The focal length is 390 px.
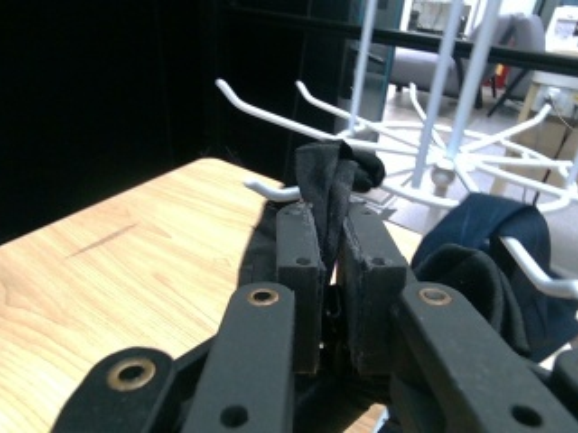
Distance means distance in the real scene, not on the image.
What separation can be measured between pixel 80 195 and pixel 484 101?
338.4cm

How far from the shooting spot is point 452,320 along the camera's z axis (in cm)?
6.4

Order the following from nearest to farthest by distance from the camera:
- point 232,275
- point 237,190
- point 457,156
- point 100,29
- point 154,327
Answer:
1. point 457,156
2. point 154,327
3. point 232,275
4. point 237,190
5. point 100,29

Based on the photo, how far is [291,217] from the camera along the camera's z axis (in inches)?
3.76

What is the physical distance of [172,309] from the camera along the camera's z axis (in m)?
0.356

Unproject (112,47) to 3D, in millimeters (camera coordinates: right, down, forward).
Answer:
(-496, -476, 1105)

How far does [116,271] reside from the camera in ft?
1.296

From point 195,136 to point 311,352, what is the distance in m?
1.494

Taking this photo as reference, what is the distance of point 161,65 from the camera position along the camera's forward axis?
4.137ft

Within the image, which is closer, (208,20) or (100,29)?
(100,29)

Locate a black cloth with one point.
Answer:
(326, 193)

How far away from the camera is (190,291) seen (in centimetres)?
37.8

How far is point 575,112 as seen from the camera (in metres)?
1.153

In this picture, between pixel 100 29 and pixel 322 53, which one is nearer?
pixel 100 29

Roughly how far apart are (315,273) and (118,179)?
4.324ft

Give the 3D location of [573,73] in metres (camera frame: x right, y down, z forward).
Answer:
(0.628, -0.317, 0.852)

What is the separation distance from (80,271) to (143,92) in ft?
3.242

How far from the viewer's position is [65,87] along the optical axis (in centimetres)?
103.5
